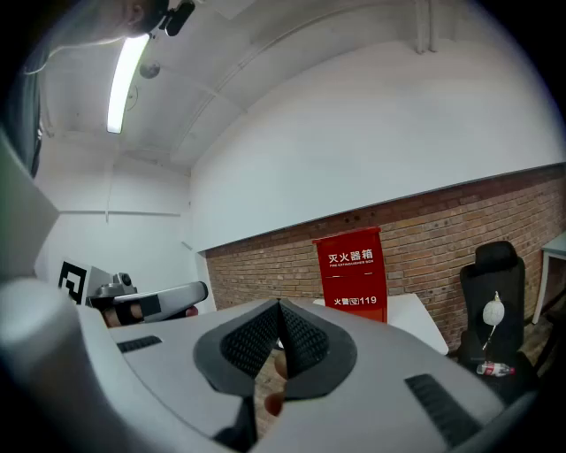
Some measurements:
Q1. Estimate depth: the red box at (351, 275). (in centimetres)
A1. 62.7 cm

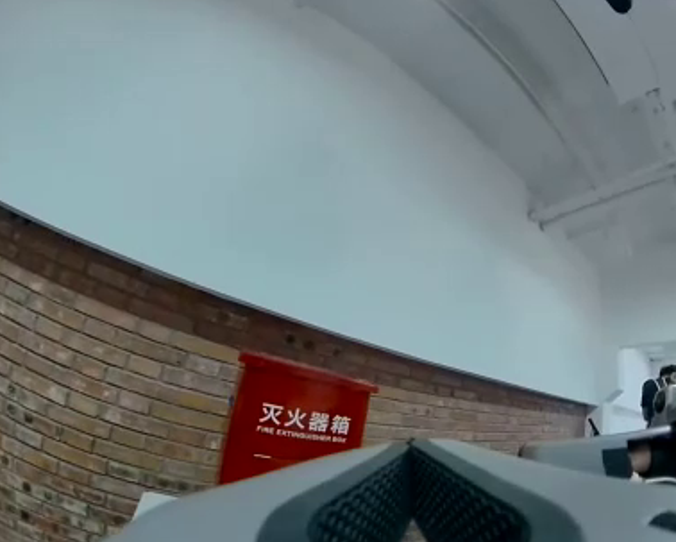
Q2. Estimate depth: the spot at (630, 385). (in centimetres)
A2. 200.5 cm

